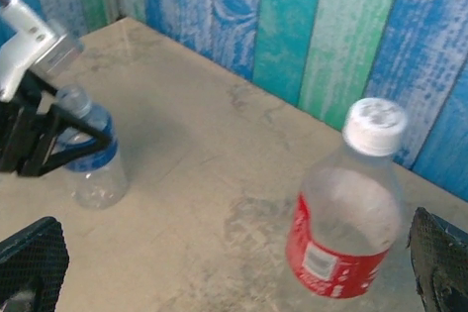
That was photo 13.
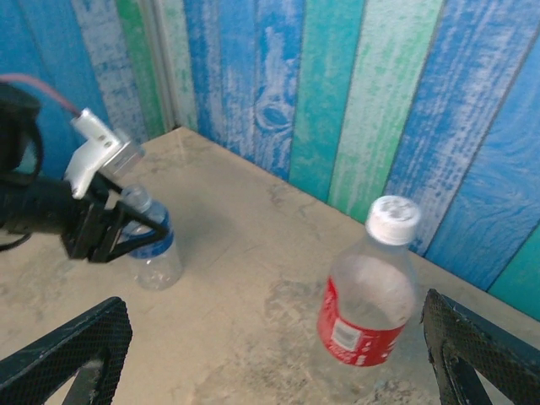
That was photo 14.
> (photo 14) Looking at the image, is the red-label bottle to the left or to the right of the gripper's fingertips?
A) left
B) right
B
